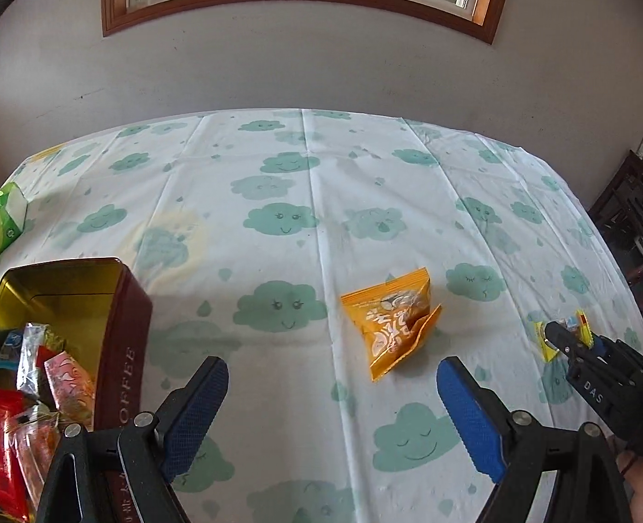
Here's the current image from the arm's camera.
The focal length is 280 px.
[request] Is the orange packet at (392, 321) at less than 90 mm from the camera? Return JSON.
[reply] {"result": false}
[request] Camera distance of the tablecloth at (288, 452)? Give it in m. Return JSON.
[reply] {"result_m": 0.143}
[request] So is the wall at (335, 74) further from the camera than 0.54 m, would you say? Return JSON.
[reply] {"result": true}
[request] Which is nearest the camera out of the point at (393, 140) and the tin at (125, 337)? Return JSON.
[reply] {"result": "tin at (125, 337)"}
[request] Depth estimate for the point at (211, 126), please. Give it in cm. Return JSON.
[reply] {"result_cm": 38.3}
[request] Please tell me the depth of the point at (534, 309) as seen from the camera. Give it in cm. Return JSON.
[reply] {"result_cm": 22.5}
